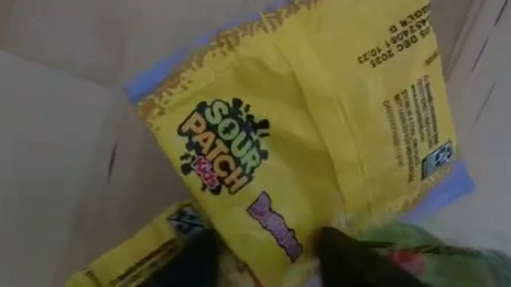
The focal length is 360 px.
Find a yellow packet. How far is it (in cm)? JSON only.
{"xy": [295, 113], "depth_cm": 8.8}
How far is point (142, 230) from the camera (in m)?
0.101
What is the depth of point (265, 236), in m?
0.091
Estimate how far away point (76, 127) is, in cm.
9.9
